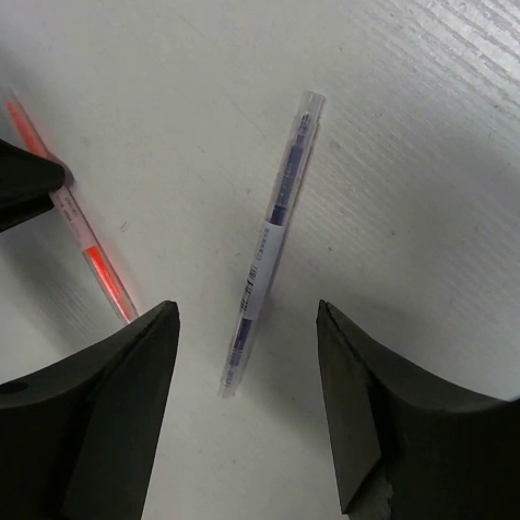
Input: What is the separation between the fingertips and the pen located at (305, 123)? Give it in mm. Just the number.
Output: 78
